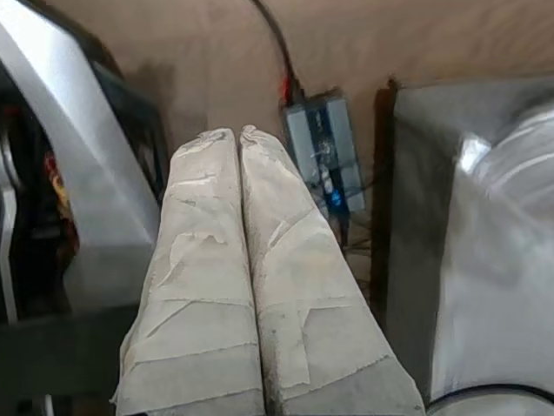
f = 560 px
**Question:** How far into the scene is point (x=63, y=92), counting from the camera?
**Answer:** 61.3 cm

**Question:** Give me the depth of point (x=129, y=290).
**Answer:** 74.0 cm

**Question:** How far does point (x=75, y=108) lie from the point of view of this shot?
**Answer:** 62.4 cm

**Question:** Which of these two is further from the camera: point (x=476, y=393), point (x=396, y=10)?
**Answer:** Point (x=396, y=10)

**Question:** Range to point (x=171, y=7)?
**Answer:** 82.4 cm

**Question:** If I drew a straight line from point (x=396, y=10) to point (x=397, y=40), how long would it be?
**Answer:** 4.8 cm

